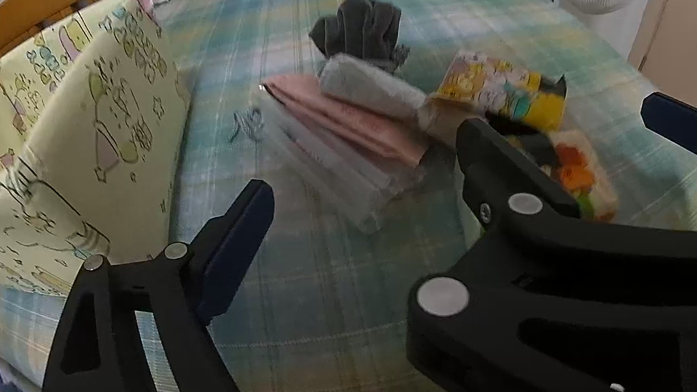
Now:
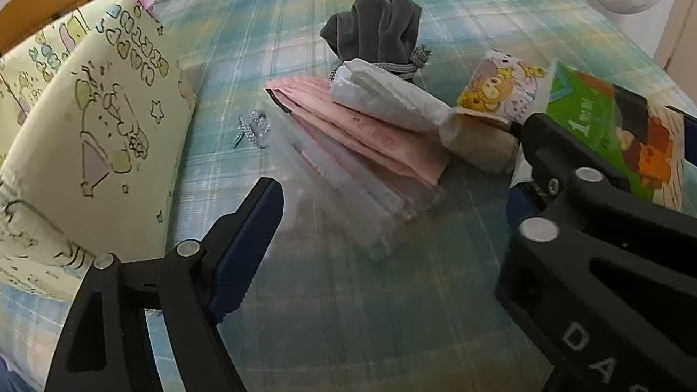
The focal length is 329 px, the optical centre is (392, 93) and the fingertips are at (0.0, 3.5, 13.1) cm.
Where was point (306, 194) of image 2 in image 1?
[300, 178]
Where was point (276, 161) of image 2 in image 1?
[271, 152]
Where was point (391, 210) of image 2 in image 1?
[379, 187]
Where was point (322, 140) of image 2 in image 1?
[314, 127]
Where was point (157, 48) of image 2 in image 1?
[157, 49]
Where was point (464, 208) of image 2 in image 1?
[443, 186]
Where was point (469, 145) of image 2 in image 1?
[445, 128]
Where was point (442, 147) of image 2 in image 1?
[421, 130]
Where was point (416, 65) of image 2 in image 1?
[396, 62]
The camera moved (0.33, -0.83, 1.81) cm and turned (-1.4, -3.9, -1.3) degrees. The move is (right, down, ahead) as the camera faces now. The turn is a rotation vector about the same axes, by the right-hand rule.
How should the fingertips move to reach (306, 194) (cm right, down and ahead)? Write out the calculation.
Same point in image 1: (300, 178)
Lens distortion: small
Without the rotation = (300, 178) rotated by (1.4, 3.9, 1.3) degrees = (322, 166)
Parallax in y = 166 − 194 = -28 px
Pixels from centre = 166 − 93 = 73 px
Depth = (focal length × move down − pixels from centre × move ahead) / parallax = (329 × (-0.83) − 73 × 1.81) / (-28) = (-273.07 − 132.13) / (-28) = -405.2 / (-28) = 14.5 cm
Right of the camera ≈ -4.0 cm
Down from the camera ≈ 4.7 cm
From the fingertips = (right, down, depth) − fingertips = (-4.0, 4.7, 14.5) − (0.0, 3.5, 13.1) = (-4.0, 1.2, 1.4) cm
Between the fingers? maybe
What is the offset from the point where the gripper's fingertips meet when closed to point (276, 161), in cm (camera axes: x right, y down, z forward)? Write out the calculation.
Same point in image 1: (271, 152)
Lens distortion: small
Without the rotation = (271, 152) rotated by (1.4, 3.9, 1.3) degrees = (295, 140)
Parallax in y = 140 − 161 = -21 px
Pixels from centre = 140 − 93 = 47 px
Depth = (focal length × move down − pixels from centre × move ahead) / parallax = (329 × (-0.83) − 47 × 1.81) / (-21) = (-273.07 − 85.07) / (-21) = -358.14 / (-21) = 17.1 cm
Right of the camera ≈ -6.4 cm
Down from the camera ≈ 3.8 cm
From the fingertips = (right, down, depth) − fingertips = (-6.4, 3.8, 17.1) − (0.0, 3.5, 13.1) = (-6.4, 0.3, 4.0) cm
Between the fingers? no
